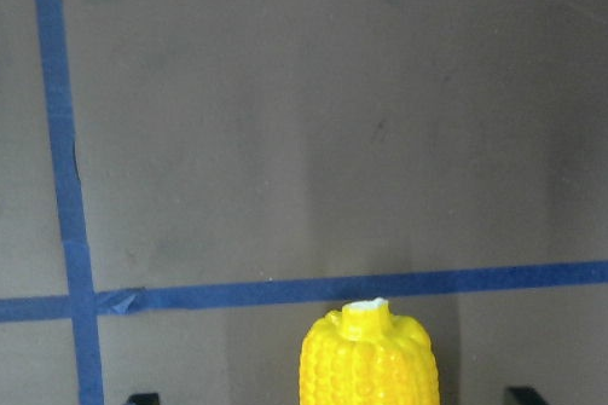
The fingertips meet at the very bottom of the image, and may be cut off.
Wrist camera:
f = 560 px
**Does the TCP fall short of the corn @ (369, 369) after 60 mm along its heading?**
No.

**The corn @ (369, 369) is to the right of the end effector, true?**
Yes.

